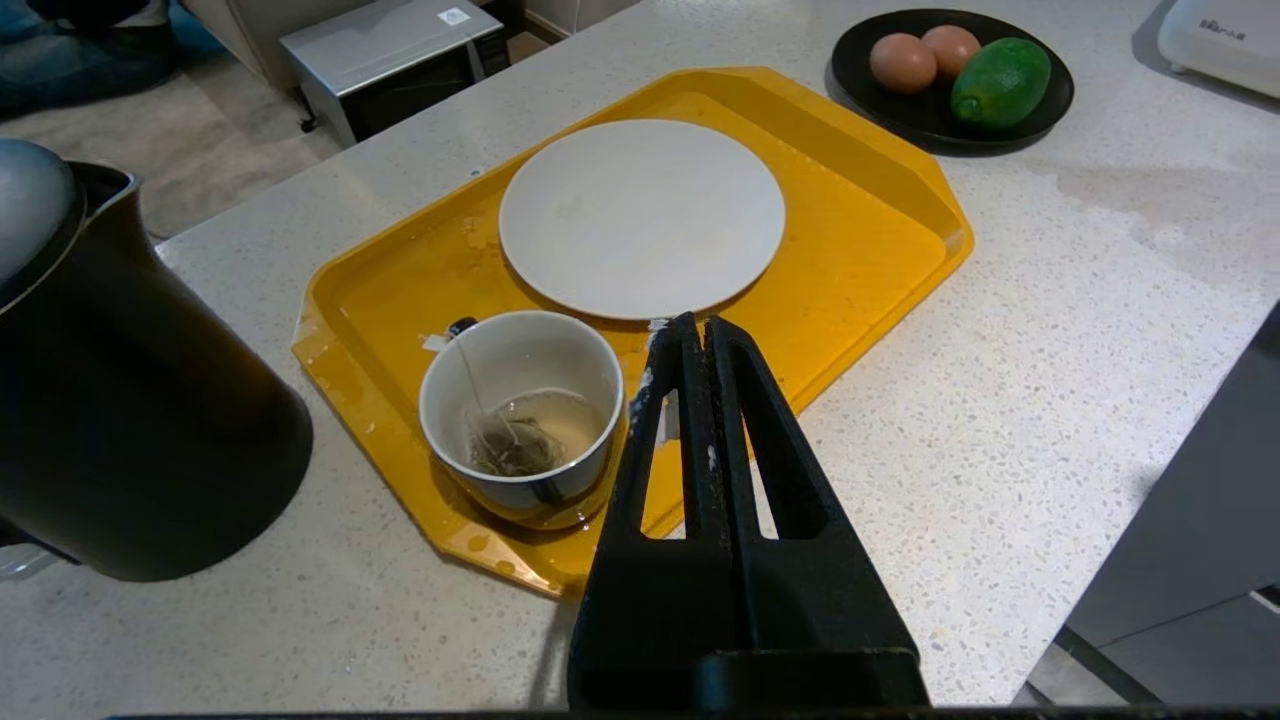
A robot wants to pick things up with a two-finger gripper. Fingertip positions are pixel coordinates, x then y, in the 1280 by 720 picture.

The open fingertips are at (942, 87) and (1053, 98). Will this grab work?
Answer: Yes

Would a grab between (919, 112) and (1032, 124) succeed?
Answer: No

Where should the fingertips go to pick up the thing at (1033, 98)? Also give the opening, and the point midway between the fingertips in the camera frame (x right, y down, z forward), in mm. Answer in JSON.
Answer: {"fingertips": [[948, 73], [1048, 113]], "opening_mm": 83, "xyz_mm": [284, -222, 521]}

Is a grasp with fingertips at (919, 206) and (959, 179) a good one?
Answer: No

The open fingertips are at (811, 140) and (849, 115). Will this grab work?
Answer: Yes

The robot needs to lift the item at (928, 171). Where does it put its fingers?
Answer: [[830, 166], [841, 99]]

